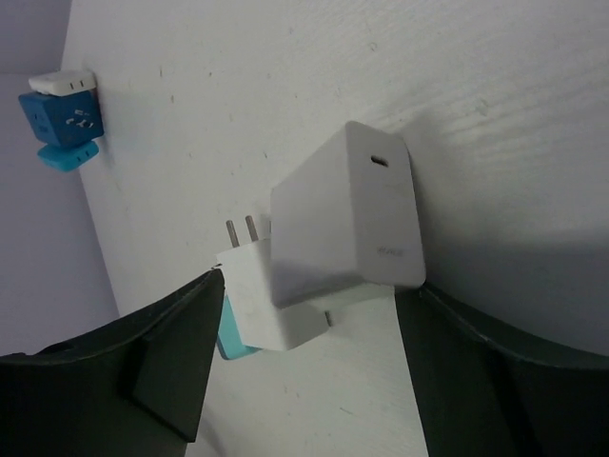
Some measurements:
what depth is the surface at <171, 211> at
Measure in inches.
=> 13.9 inches
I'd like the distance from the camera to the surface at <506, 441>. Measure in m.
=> 0.069 meters
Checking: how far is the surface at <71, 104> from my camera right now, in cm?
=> 45.0 centimeters
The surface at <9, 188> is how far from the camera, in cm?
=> 69.6 centimeters
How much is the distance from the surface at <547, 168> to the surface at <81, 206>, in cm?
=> 85.5 centimeters
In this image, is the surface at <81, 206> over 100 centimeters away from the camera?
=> nope
